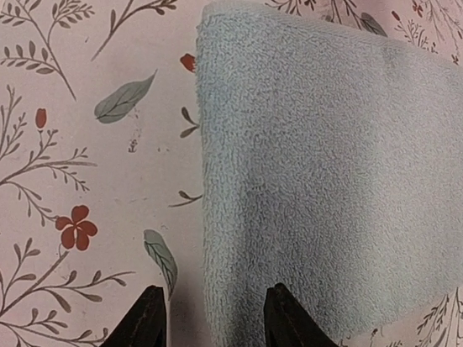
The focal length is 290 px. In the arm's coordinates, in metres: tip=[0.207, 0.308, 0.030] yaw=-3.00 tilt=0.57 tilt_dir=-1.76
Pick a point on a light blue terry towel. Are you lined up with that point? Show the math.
Light blue terry towel: pixel (339, 129)
Where the gripper would land: (205, 279)
Offset right in the image ≈ 0.068 m
Offset up in the image ≈ 0.064 m
Image right, in the arm's axes = (cos(yaw), sin(yaw)) = (cos(-3.00), sin(-3.00)) = (-0.990, -0.141)
Image up, in the arm's axes = (-sin(yaw), cos(yaw)) = (0.141, -0.990)
Move = offset right · image right + offset up · image up = 0.068 · (-0.990, -0.141) + 0.064 · (0.141, -0.990) = (-0.058, -0.073) m
Target = tip + move = (0.207, 0.308) + (-0.058, -0.073) = (0.149, 0.235) m
Distance to move = √((-0.058)² + (-0.073)²) = 0.093 m
Lined up (within 0.02 m)? 0.093 ≥ 0.02, so no
